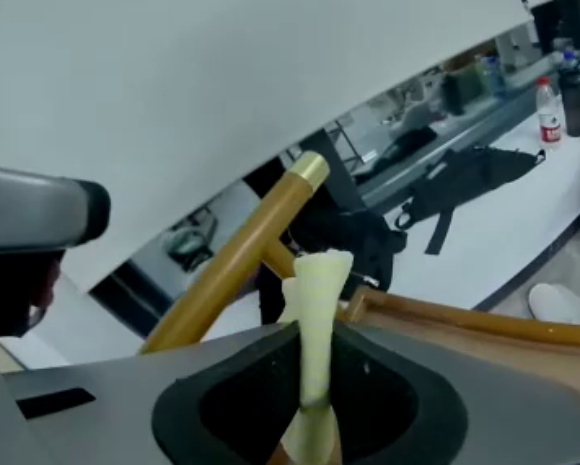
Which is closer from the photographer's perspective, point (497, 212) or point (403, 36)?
point (403, 36)

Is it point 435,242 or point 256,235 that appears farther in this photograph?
point 435,242

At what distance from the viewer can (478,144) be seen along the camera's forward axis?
0.628m

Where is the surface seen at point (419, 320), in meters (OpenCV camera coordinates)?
(0.103, 0.074, 0.181)

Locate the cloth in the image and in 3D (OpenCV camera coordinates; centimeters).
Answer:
[315, 296], at (1.1, 2.8, 10.9)

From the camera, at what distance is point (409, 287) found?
1.725 ft

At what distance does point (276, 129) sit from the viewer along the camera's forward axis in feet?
1.717

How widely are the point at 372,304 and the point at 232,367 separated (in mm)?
172

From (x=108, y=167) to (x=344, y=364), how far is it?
669mm

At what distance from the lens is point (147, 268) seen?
42.19 inches

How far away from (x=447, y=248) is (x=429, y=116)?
810 mm

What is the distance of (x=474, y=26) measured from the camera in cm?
41.0

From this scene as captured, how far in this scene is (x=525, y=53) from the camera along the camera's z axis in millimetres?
891

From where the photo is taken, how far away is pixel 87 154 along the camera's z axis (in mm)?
503

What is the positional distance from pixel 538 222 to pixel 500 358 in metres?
0.702

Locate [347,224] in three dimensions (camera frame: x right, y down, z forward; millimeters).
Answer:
(156, -21, 653)

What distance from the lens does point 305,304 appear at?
0.109 meters

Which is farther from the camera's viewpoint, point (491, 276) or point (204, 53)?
point (491, 276)
